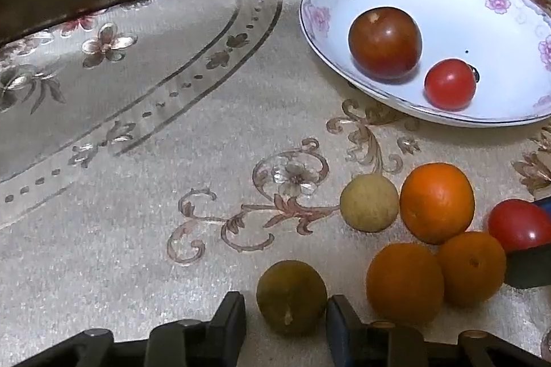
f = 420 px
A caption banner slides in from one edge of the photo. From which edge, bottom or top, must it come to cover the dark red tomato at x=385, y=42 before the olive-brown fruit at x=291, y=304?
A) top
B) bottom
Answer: A
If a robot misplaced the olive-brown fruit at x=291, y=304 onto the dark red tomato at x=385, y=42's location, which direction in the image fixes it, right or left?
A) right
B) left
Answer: B
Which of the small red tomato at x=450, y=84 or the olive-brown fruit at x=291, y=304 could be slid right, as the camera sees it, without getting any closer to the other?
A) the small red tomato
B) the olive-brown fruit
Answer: A
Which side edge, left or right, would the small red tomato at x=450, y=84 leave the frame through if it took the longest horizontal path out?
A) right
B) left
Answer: B
